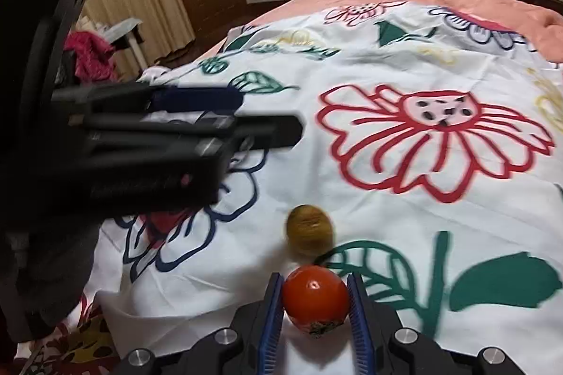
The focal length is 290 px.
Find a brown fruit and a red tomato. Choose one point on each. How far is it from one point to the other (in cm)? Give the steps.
Brown fruit: at (310, 229), depth ~ 14.8 cm
Red tomato: at (314, 297), depth ~ 10.7 cm
Difference across the image ~ 2.3 cm
Depth difference = 14.8 - 10.7 = 4.1 cm
Total distance = sqrt(difference across the image**2 + depth difference**2) = sqrt(2.3**2 + 4.1**2) = 4.7 cm
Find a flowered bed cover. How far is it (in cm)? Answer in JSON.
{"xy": [413, 226], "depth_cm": 15.5}
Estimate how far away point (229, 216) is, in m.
0.172
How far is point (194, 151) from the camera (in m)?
0.081
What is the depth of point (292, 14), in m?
1.041
